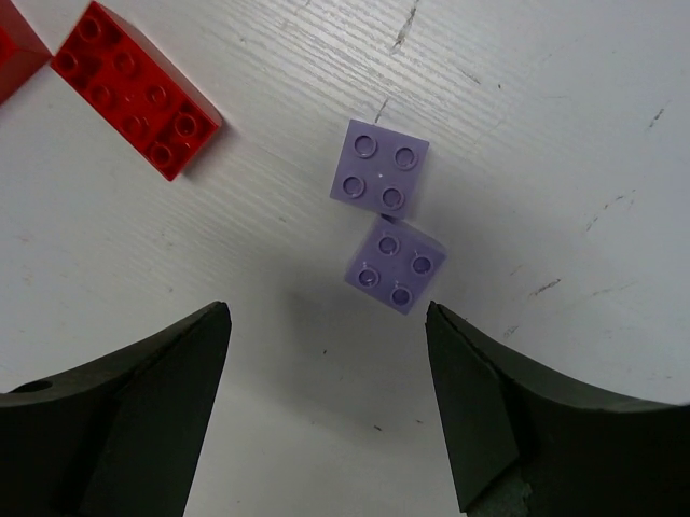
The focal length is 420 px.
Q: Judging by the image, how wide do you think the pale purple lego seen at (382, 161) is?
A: ~31 mm
